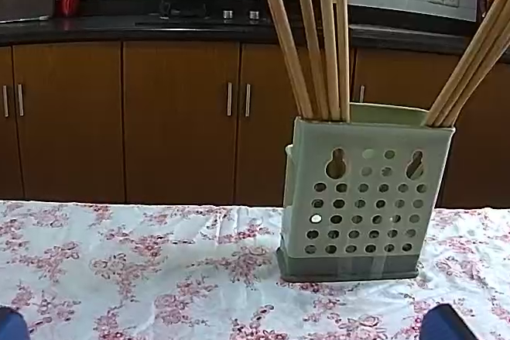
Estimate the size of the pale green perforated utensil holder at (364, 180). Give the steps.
Physical size ≈ 14.9 cm
Opposite edges: (357, 279), (373, 103)
Apparent size = sqrt((373 - 357)^2 + (279 - 103)^2) = 177 px
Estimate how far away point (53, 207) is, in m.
0.486
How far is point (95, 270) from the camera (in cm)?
38.0
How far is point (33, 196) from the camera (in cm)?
154.3
